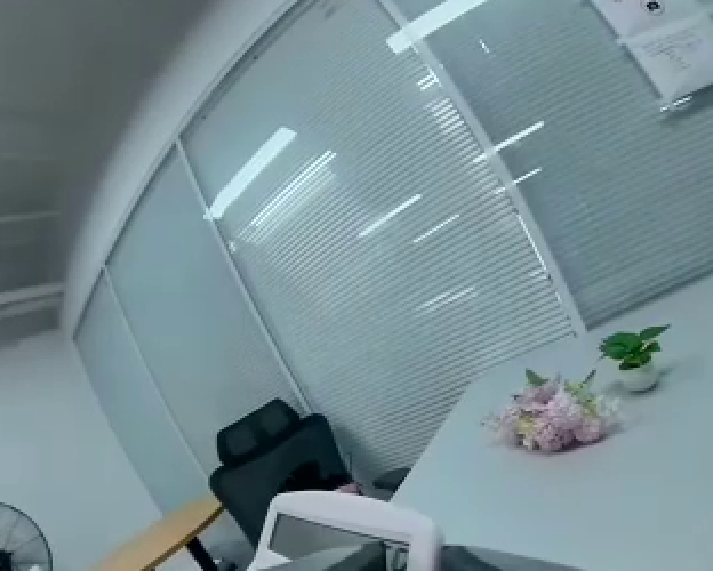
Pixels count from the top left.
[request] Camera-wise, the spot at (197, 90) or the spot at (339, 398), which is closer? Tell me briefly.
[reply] Should be the spot at (339, 398).
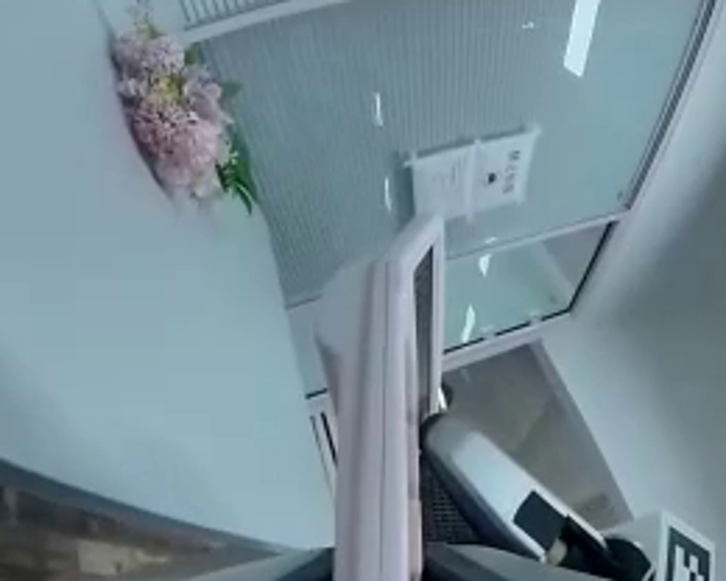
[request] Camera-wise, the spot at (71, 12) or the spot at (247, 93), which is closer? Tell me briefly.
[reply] Should be the spot at (71, 12).
